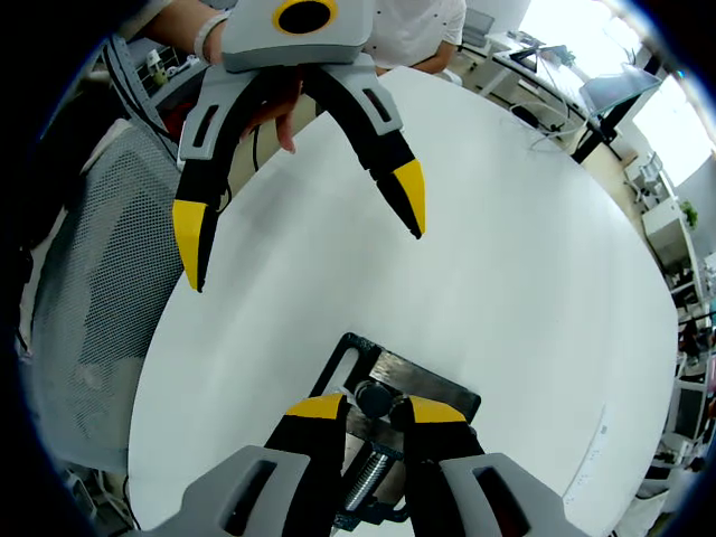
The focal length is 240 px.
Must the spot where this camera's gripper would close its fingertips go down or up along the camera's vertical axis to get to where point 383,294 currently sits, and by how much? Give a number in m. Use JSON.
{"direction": "up", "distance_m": 0.052}

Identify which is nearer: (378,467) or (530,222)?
(378,467)

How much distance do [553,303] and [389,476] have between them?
24.9 centimetres

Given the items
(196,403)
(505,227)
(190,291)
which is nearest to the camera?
(196,403)

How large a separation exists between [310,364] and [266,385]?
0.044 metres

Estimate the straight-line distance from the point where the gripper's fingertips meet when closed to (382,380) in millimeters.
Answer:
21

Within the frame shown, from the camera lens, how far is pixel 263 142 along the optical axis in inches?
45.93

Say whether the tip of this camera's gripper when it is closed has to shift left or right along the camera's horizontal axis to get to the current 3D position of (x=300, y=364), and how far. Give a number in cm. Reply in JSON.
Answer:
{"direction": "left", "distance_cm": 6.1}

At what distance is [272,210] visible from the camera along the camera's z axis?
0.220 m

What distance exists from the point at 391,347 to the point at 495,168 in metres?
0.273

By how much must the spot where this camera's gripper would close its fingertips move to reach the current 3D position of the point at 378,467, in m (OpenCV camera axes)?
(0.003, 0.071, 0.008)

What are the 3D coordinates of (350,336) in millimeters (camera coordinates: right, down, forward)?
(-15, 43, 189)

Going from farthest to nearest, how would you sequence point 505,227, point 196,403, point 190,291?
point 505,227 → point 190,291 → point 196,403

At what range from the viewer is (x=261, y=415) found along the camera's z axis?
167 mm

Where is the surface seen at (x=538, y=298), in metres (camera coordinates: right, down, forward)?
(0.191, 0.017, 0.217)

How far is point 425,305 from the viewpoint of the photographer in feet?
0.674

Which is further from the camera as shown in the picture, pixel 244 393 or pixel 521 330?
pixel 521 330

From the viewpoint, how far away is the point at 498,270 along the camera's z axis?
22.2cm

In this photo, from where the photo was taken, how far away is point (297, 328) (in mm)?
192

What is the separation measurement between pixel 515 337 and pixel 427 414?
172 mm

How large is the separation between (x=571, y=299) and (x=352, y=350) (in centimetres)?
27.6

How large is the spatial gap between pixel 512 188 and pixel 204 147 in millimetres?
333

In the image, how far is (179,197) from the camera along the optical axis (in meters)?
0.085

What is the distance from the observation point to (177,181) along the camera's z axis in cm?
17.4

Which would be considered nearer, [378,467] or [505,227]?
[378,467]

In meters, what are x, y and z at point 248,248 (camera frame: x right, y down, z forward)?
(-0.116, -0.033, 0.208)

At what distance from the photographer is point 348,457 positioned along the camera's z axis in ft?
0.467
